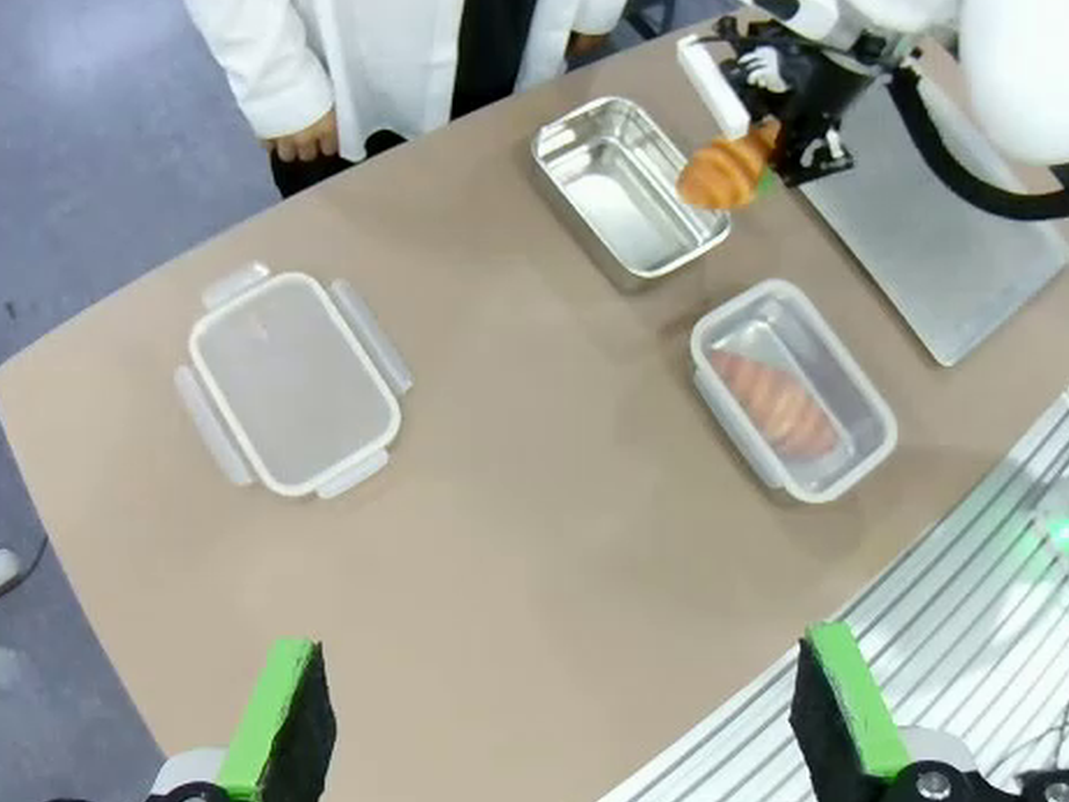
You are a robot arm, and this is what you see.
What depth does the camera see the bread seen at <729, 165> at? Use mm. Use a full sentence.
The bread seen at <729, 165> has a depth from the camera of 643 mm.
Ignore everything else; how wide is the bread seen at <729, 165>? Use mm. Tell me briefly.
The width of the bread seen at <729, 165> is 57 mm.
What depth does the camera see the container seen at <631, 193> at? Use mm. Use a full sentence.
Looking through the camera, the container seen at <631, 193> is about 815 mm away.
If you measured straight from the bread seen at <729, 165> to the container seen at <631, 193> with a ruler, what would you get? Use mm. Use a full sentence.
The direct distance between the bread seen at <729, 165> and the container seen at <631, 193> works out to 185 mm.
